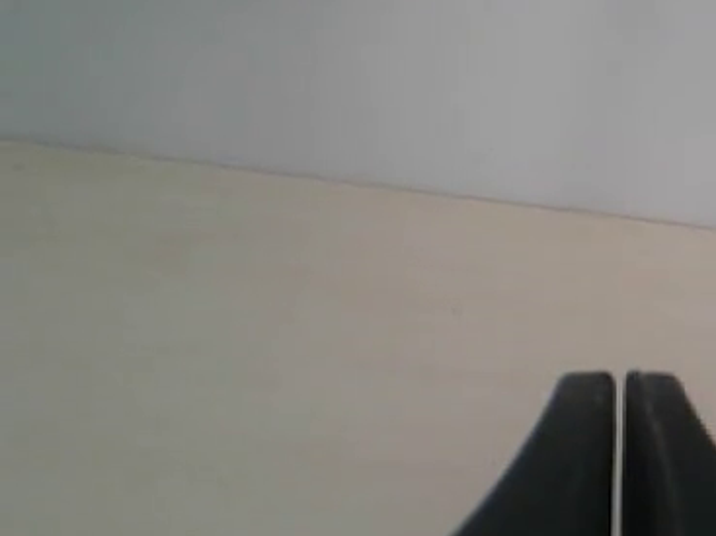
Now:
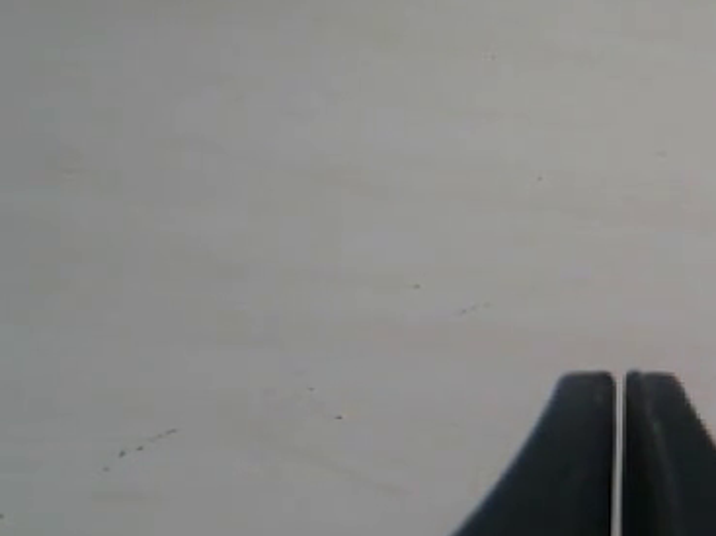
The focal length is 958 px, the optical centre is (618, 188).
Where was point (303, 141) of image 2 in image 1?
[267, 405]
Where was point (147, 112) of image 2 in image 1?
[118, 379]
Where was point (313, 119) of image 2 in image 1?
[278, 381]
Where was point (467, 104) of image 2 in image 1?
[427, 357]
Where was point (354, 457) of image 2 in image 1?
out of view
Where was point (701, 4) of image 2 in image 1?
[652, 242]
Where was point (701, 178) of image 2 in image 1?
hidden
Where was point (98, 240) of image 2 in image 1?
[63, 524]
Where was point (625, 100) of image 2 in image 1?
[579, 347]
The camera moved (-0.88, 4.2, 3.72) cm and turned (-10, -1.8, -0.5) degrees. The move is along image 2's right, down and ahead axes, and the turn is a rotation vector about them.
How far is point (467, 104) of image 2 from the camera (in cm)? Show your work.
Same point in image 1: (427, 357)
Lens distortion: small
Corrected for the turn = (427, 357) rotated by (10, 1.8, 0.5) degrees = (460, 186)
Parallax in y = 186 - 104 = 82 px
Pixels from centre = 186 - 188 = -2 px
Depth = (focal length · move down - pixels from centre · move ahead) / parallax = (958 · 4.2 - (-2) · 3.72) / 82 = (4023.6 - (-7.44)) / 82 = 4031.04 / 82 = 49.2 cm
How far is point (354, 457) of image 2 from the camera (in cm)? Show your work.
Same point in image 1: out of view, so can't triangulate
Estimated depth ≈ 31.5 cm
